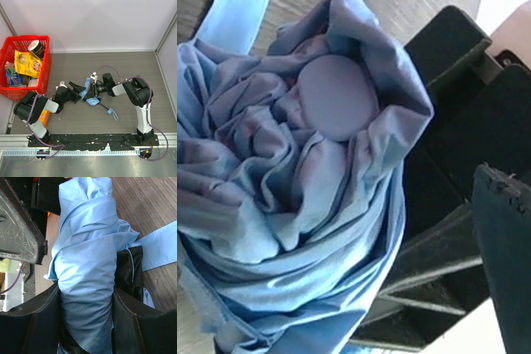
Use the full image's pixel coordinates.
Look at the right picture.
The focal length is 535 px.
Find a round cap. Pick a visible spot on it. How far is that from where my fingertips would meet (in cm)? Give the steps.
Where the fingertips would meet: at (317, 177), depth ≈ 14.9 cm
Round cap: at (339, 95), depth ≈ 11.8 cm
Forward = object depth − fingertip depth = 11.8 − 14.9 = -3.1 cm
Right of the fingertips ≈ 0.6 cm
Down from the fingertips ≈ -2.2 cm
Distance = √(forward² + right² + down²) = √((-3.1)² + 0.6² + (-2.2)²) = 3.8 cm
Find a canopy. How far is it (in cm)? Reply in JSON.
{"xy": [287, 189], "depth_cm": 11.5}
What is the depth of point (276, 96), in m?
0.118
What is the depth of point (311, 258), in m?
0.123
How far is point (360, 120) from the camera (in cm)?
11.7
